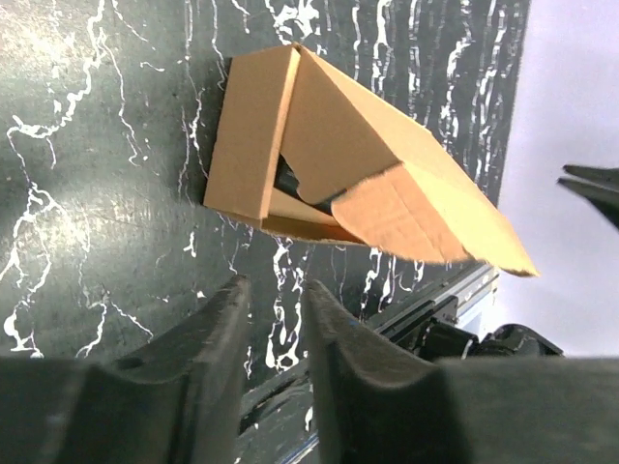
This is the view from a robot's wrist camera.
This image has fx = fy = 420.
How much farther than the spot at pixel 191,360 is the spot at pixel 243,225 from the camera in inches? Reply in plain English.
Measured from the camera, the spot at pixel 243,225 sits behind the spot at pixel 191,360 by 8.1 inches.
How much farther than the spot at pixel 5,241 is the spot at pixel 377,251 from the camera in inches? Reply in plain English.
Measured from the camera, the spot at pixel 377,251 sits behind the spot at pixel 5,241 by 10.2 inches.
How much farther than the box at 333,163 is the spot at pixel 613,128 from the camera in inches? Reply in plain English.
Measured from the camera, the spot at pixel 613,128 sits behind the box at 333,163 by 16.7 inches.
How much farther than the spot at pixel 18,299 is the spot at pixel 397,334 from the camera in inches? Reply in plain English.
Measured from the camera, the spot at pixel 397,334 sits behind the spot at pixel 18,299 by 12.9 inches.
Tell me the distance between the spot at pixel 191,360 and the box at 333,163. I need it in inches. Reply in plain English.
A string stretched from the spot at pixel 191,360 to the box at 333,163 would measure 5.4 inches.
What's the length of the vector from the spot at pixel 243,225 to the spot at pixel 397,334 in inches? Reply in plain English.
The segment joining the spot at pixel 243,225 and the spot at pixel 397,334 has a length of 11.9 inches.
